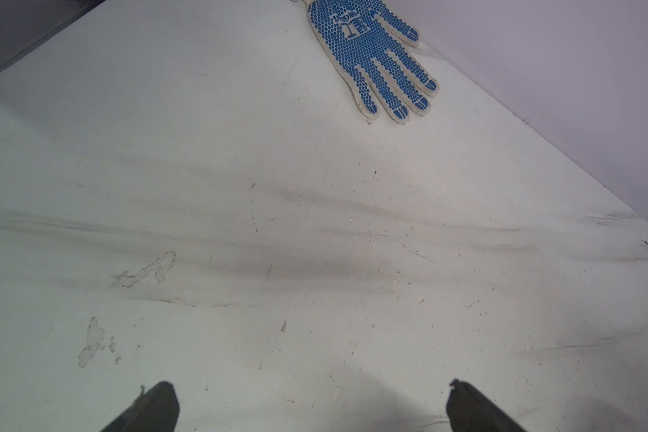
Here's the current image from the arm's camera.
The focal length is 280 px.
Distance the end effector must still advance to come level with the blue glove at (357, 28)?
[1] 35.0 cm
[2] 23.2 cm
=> 1
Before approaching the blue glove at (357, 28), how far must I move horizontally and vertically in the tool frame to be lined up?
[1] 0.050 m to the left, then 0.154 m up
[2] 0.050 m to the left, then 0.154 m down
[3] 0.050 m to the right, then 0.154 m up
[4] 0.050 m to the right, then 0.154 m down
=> 3
